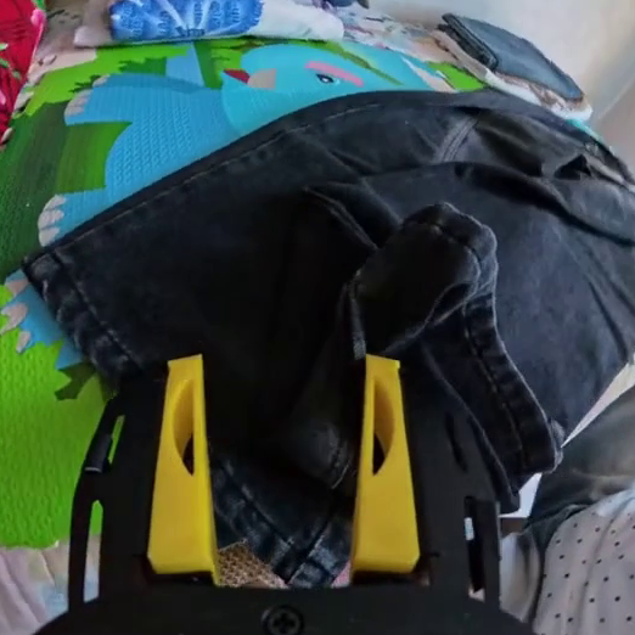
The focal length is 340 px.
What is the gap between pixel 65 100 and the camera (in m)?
0.318

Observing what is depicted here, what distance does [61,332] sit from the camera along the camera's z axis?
197mm

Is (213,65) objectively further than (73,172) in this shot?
Yes

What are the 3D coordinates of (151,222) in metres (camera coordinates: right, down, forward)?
(-0.130, -0.078, 0.249)

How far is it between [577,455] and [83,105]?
1055 mm

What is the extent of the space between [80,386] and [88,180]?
0.648 feet

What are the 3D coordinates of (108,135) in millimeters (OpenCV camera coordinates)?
(-218, -201, 300)

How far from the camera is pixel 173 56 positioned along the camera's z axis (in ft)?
1.402

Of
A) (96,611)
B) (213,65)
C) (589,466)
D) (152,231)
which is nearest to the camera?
(96,611)

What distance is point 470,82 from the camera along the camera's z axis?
0.711 metres

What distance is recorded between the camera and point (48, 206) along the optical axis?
0.236 m

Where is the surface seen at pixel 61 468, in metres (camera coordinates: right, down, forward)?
(-0.160, 0.091, 0.163)

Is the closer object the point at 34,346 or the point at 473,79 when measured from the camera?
the point at 34,346

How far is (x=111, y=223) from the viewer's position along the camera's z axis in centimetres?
23.9

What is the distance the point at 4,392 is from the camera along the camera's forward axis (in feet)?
0.542

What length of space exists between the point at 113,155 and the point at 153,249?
0.478 feet

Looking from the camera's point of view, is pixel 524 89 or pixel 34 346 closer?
pixel 34 346

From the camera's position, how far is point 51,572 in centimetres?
14.1

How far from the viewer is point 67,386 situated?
0.603ft

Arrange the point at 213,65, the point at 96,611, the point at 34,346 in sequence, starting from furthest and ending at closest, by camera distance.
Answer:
the point at 213,65 > the point at 34,346 > the point at 96,611

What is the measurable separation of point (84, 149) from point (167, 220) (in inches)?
6.15

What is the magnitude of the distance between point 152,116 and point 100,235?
198mm

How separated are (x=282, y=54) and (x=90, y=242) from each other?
1.646 feet
